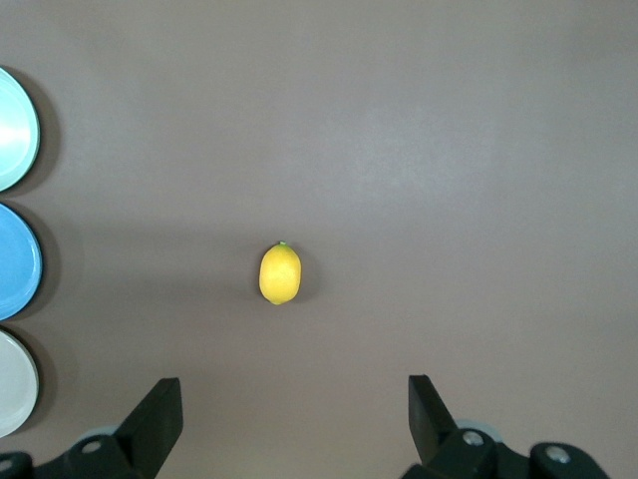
<question>The lemon — how far ahead of the fingertips along the approach axis?</question>
<answer>About 37.8 centimetres, forward only.</answer>
<question>left/right distance from the fingertips to the lemon</question>
<answer>About 4.3 centimetres left, I think.</answer>
